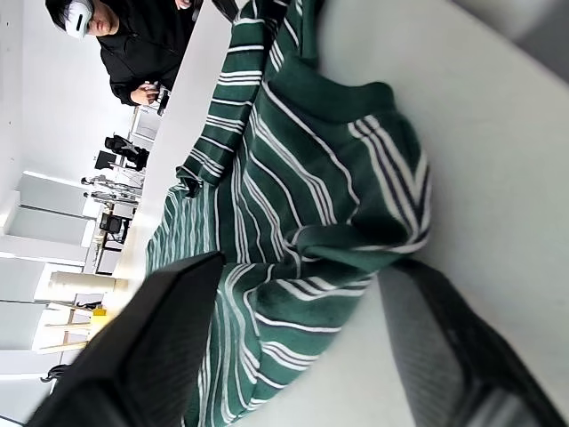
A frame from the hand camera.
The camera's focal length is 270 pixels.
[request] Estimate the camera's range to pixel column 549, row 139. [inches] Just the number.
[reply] 3.0
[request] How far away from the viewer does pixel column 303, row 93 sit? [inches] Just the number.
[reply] 5.4
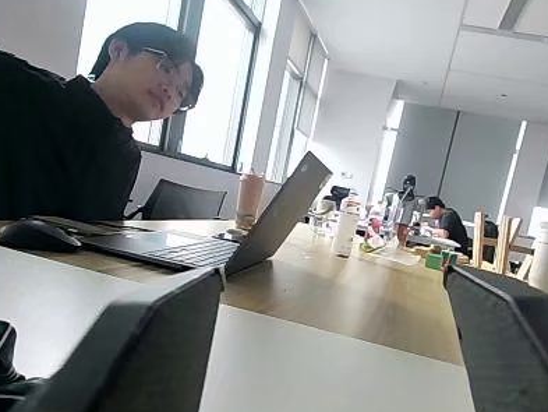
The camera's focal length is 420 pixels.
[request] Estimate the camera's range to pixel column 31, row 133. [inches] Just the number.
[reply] 37.7
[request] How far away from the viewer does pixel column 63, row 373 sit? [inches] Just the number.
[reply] 2.4
